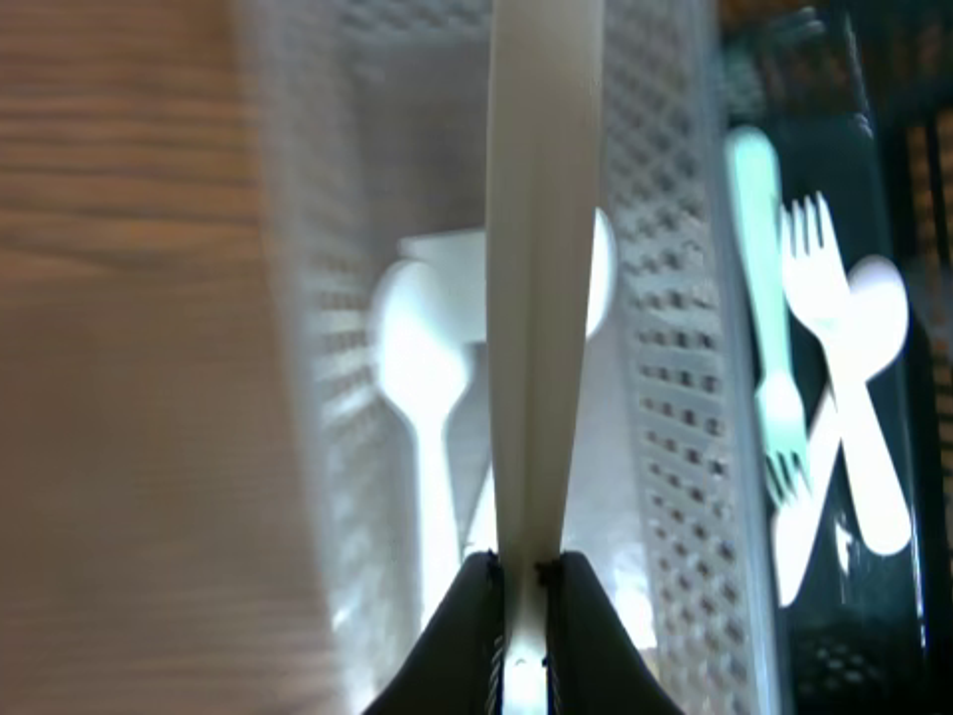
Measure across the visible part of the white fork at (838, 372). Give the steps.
Physical span ≈ 16.3 cm
Endpoints: (795, 206), (886, 553)
Apparent span = √((886 − 795)² + (553 − 206)²) = 359 px
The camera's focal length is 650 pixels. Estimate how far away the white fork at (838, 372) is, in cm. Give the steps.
Distance from the camera = focal length × physical span ÷ apparent span = 650 × 16.3 ÷ 359 = 29.5 cm
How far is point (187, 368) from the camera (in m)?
0.258
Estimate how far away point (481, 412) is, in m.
0.271
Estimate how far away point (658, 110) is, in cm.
21.2
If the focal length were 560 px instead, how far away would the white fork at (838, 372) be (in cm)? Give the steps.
Distance from the camera = focal length × physical span ÷ apparent span = 560 × 16.3 ÷ 359 = 25.4 cm
